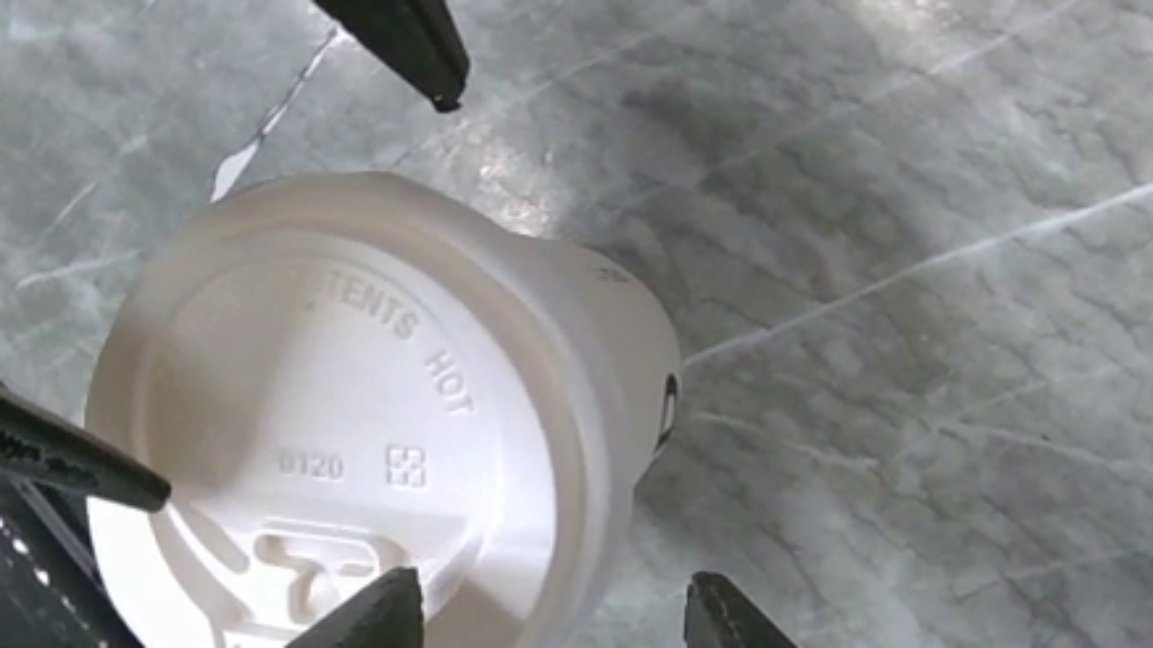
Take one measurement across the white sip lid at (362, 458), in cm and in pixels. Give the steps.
True size: about 8.5 cm
Edge pixels: (100, 357), (615, 556)
Apparent size = sqrt((615 - 100)^2 + (556 - 357)^2) = 552 px
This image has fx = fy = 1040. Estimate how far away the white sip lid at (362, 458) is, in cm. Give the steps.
Distance = focal length * true size / apparent size = 1040 * 8.5 / 552 = 16.0 cm
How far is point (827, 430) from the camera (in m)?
0.249
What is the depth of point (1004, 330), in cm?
23.1
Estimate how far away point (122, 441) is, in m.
0.161
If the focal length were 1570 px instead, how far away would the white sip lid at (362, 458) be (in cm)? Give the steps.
Distance = focal length * true size / apparent size = 1570 * 8.5 / 552 = 24.2 cm
